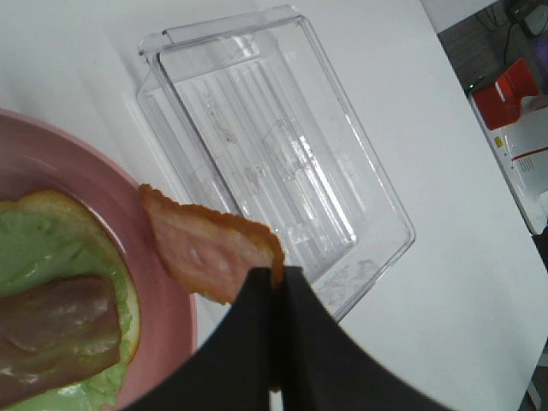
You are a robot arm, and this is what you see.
Of the pair pixel (x=259, y=16) and pixel (x=511, y=254), the one farther out is pixel (x=511, y=254).
Of the pair pixel (x=273, y=122) and pixel (x=488, y=276), the one farther out is pixel (x=488, y=276).
Of the pair pixel (x=182, y=98) and pixel (x=510, y=281), the one farther out is pixel (x=510, y=281).
Pixel (x=509, y=75) sits 172 cm from the camera.
Pixel (x=509, y=75) lies at a distance from pixel (x=182, y=98) of about 179 cm.
